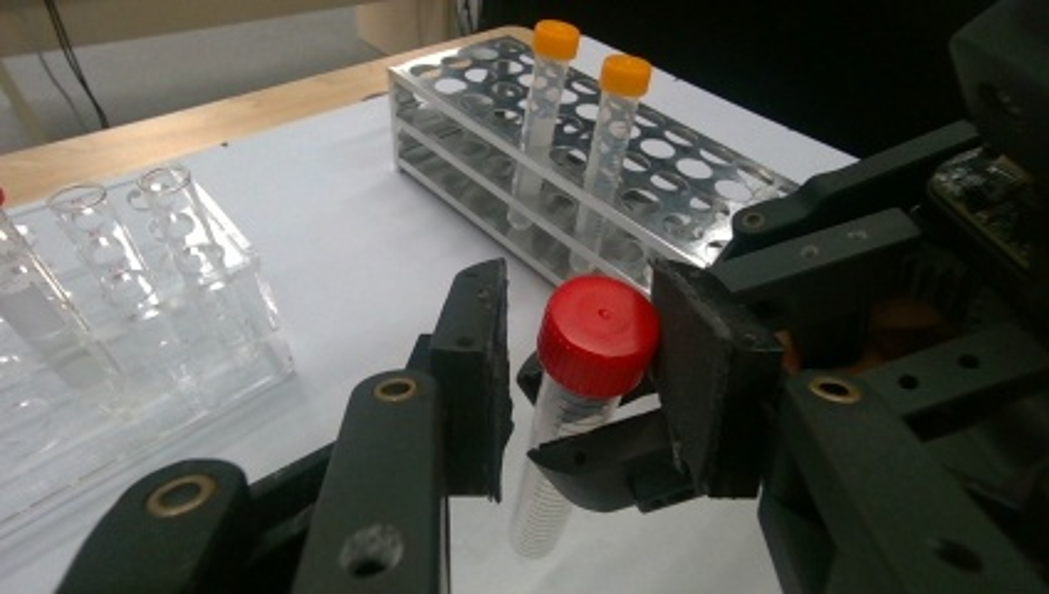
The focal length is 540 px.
object width the red cap seen at column 599, row 335 (inches): 0.8
camera range to the red cap seen at column 599, row 335 (inches): 3.7
